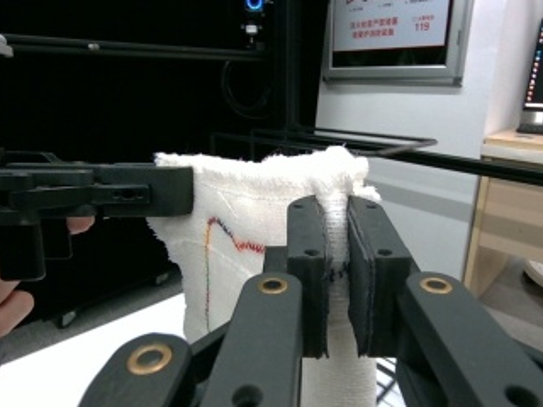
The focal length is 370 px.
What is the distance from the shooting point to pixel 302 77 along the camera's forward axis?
5.005ft

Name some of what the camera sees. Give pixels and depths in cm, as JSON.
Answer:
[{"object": "towel", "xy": [229, 211], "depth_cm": 16.0}]

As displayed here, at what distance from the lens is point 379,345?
0.258ft

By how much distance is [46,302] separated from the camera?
1.388 m

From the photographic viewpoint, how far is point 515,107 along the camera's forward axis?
4.622 ft

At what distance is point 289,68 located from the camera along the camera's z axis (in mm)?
1433

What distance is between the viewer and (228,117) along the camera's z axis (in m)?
1.555

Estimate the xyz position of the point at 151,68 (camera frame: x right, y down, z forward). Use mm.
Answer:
(-407, -464, 1297)

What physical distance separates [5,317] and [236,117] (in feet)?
4.774

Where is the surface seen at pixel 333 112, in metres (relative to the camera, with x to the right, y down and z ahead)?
(0.287, -0.417, 1.676)

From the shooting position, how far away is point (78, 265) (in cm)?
142.1

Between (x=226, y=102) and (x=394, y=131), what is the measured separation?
27.41 inches

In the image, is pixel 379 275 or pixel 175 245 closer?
pixel 379 275

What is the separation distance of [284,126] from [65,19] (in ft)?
2.594

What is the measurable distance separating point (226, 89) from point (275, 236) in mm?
1435

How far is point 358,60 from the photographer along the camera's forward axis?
4.983ft

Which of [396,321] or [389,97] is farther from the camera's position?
[389,97]

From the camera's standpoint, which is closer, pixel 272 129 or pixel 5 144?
pixel 5 144
